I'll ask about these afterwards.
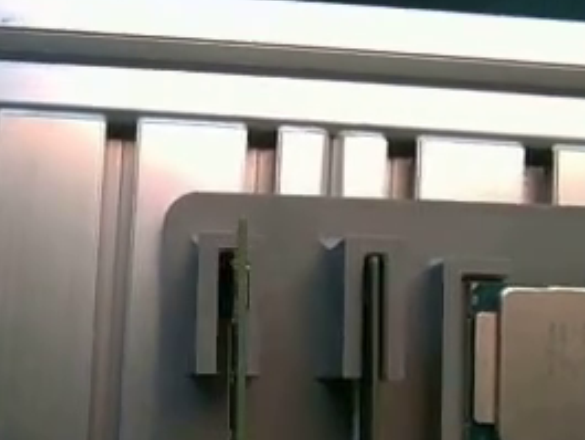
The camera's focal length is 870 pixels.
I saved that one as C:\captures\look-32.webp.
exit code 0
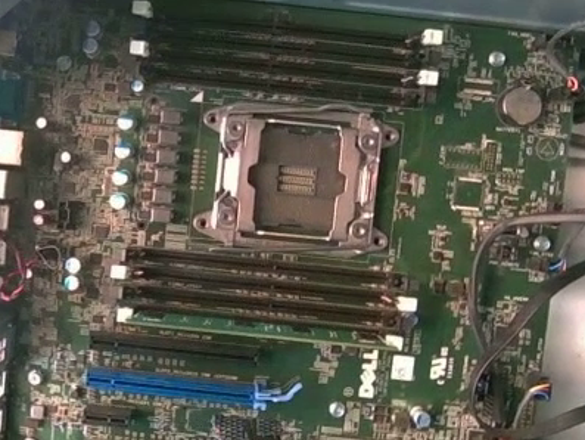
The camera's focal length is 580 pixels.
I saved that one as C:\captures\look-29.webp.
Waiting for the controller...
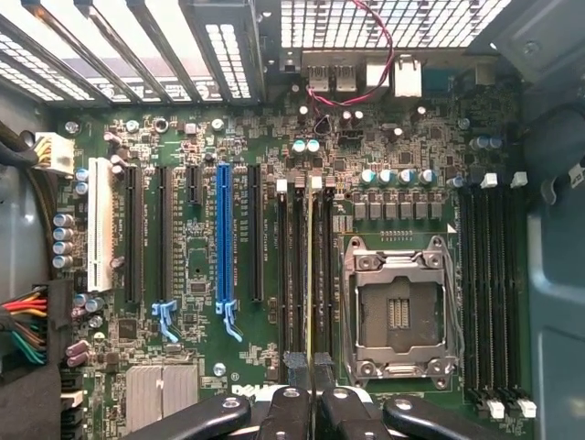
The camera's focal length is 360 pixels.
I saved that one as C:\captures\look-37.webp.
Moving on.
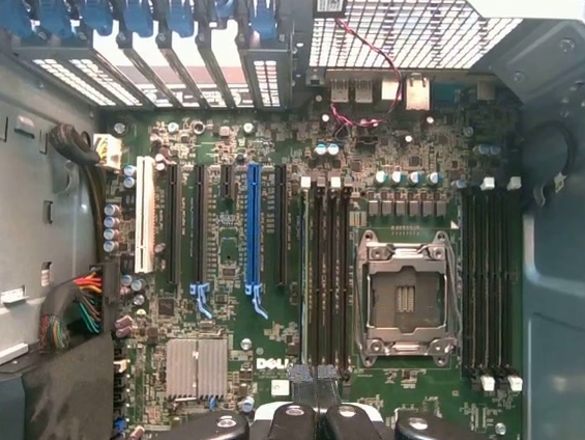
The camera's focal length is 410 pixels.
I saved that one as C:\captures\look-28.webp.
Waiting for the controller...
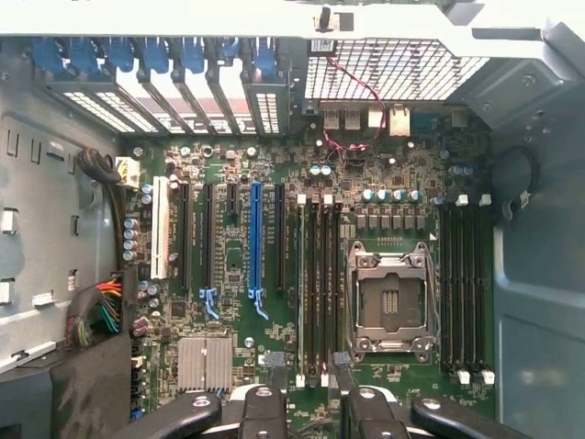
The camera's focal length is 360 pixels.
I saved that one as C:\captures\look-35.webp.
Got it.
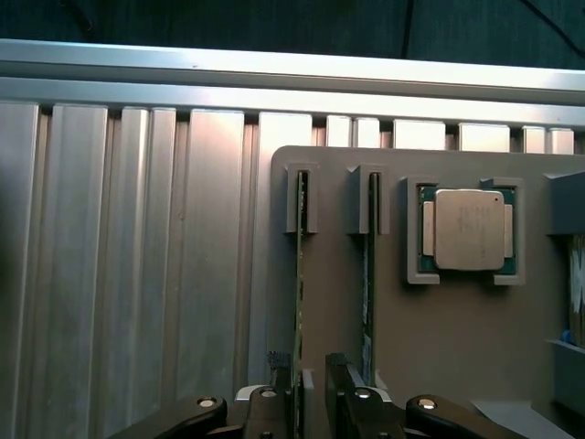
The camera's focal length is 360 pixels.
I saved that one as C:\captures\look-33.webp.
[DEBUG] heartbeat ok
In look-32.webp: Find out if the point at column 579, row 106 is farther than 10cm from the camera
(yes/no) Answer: Yes.
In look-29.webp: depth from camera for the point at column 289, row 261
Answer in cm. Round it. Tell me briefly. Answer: The point at column 289, row 261 sits about 31cm away.
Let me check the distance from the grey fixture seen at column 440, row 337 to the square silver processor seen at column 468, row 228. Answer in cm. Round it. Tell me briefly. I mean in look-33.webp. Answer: My estimate is 6cm.
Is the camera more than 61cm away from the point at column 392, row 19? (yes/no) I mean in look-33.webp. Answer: Yes.
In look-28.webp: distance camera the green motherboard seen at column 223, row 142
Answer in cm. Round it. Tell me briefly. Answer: It's 32cm away.
